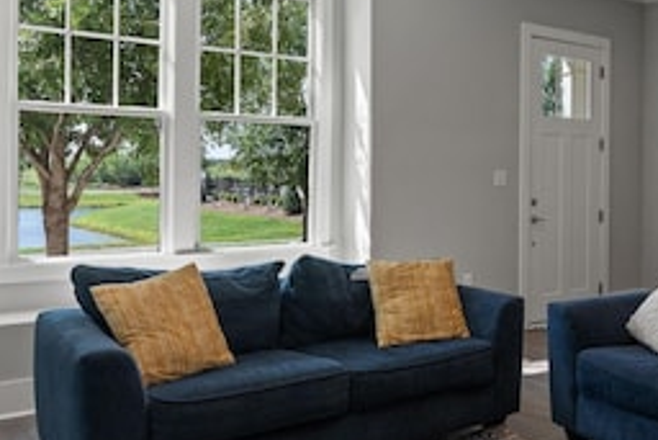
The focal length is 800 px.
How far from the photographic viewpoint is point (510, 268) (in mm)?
5847

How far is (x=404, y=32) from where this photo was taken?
17.4ft

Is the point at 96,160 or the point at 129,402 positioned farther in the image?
the point at 96,160

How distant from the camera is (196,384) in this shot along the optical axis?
121 inches

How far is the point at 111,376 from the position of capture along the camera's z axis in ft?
9.39

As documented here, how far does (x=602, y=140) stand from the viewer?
636cm

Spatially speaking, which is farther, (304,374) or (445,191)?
(445,191)

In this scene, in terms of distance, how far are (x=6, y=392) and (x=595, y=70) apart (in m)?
4.69

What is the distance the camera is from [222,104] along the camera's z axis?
514cm

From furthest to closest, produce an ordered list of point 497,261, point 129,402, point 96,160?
point 497,261
point 96,160
point 129,402

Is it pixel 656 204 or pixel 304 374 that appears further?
pixel 656 204

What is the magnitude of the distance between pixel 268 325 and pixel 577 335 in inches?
53.8

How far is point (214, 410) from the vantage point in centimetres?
299

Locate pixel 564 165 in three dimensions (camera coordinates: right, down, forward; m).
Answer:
(1.87, -0.43, 6.13)

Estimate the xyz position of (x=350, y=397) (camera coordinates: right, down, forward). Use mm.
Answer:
(106, 709, 3296)

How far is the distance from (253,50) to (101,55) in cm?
94

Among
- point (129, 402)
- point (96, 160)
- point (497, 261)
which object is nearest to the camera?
point (129, 402)

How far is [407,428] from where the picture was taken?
11.3 feet

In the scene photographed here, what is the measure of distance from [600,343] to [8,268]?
3.03m

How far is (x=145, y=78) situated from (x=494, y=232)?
259 centimetres

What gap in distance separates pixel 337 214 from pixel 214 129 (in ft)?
3.26

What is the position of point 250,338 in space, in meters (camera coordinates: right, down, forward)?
(-0.32, 0.51, 3.62)

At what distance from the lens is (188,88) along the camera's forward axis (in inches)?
195
